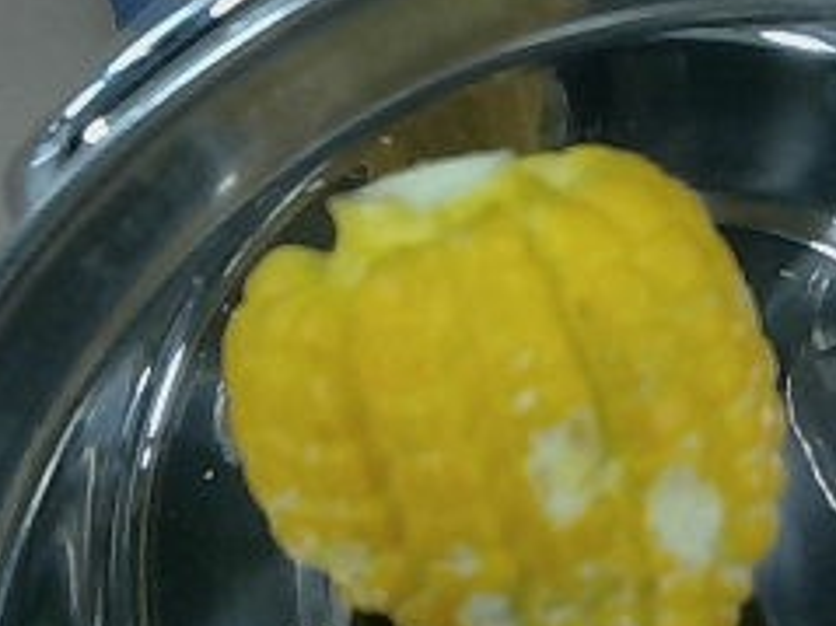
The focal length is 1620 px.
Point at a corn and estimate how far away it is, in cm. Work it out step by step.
Position in the image: (505, 407)
Opposite edges: (389, 615), (781, 439)
Apparent size = √((781 - 389)² + (615 - 439)²) = 430 px
True size ≈ 3.8 cm
Depth = focal length × true size / apparent size = 1620 × 3.8 / 430 = 14.3 cm
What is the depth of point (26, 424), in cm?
19.8
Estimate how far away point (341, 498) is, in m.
0.140
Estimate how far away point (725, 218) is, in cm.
28.5
